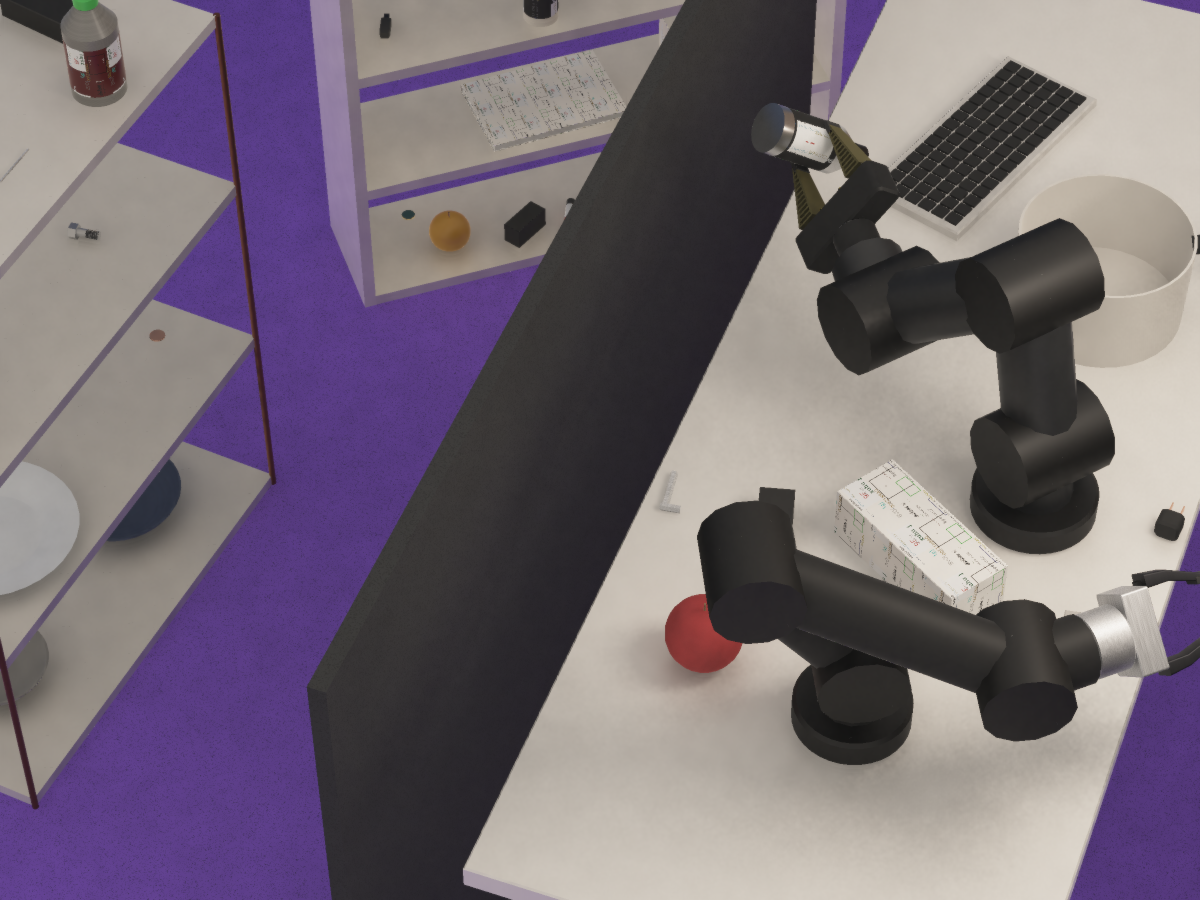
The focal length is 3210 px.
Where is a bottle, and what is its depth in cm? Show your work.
Position in the image: (795, 138)
Endpoints: (753, 122), (834, 150)
Apparent span = √((834 - 753)² + (150 - 122)²) = 86 px
True span ≈ 9.6 cm
Depth = focal length · true span / apparent span = 3210 · 9.6 / 86 = 358.3 cm
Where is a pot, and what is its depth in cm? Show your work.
Position in the image: (1131, 259)
Endpoints: (1082, 175), (1160, 350)
Apparent span = √((1160 - 1082)² + (350 - 175)²) = 192 px
True span ≈ 22.4 cm
Depth = focal length · true span / apparent span = 3210 · 22.4 / 192 = 374.5 cm
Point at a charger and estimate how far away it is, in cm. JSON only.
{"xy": [1169, 524], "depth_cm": 344.0}
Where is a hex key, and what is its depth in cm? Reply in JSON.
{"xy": [668, 495], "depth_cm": 349.4}
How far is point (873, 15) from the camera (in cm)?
533.7
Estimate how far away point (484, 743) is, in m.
3.635
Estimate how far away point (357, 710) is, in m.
3.136
